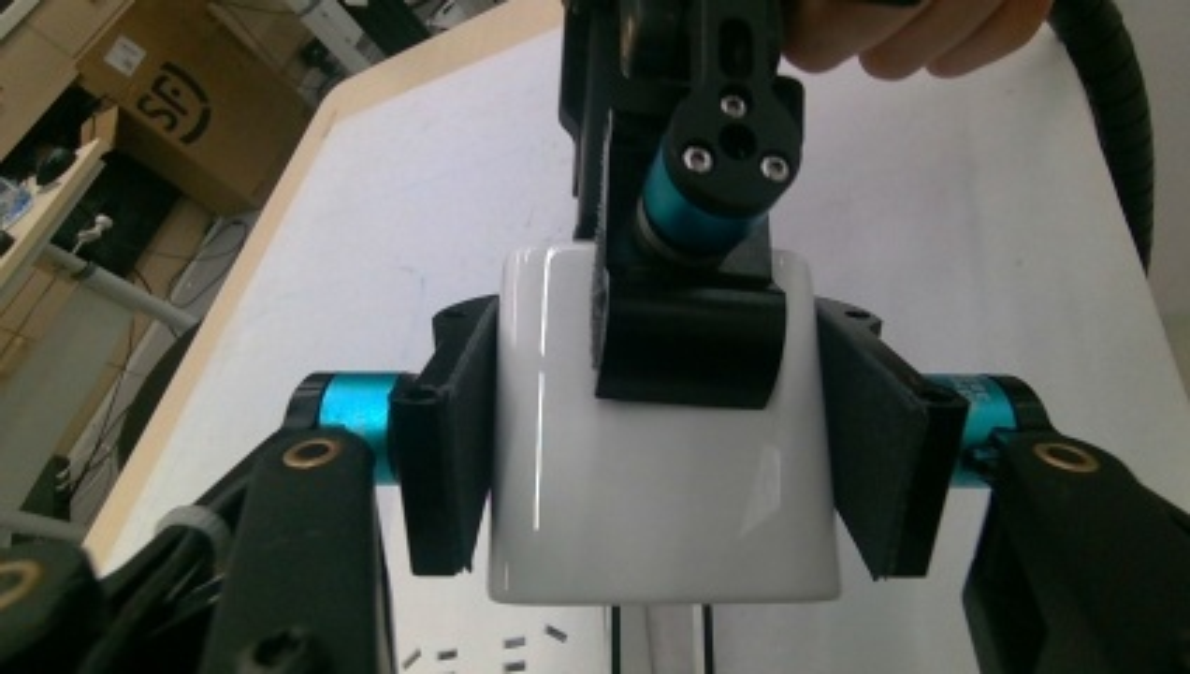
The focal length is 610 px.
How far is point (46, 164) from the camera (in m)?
1.24
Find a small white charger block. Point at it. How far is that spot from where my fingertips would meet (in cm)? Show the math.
Where the fingertips would meet: pixel (647, 377), depth ~ 11.4 cm
Small white charger block: pixel (663, 504), depth ~ 8.2 cm
Forward = object depth - fingertip depth = 8.2 - 11.4 = -3.2 cm
Right of the fingertips ~ 0.0 cm
Down from the fingertips ~ 1.5 cm
Total distance = sqrt(forward**2 + right**2 + down**2) = sqrt((-3.2)**2 + 0.0**2 + 1.5**2) = 3.5 cm
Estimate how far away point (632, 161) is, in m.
0.09
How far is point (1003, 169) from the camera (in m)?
0.21
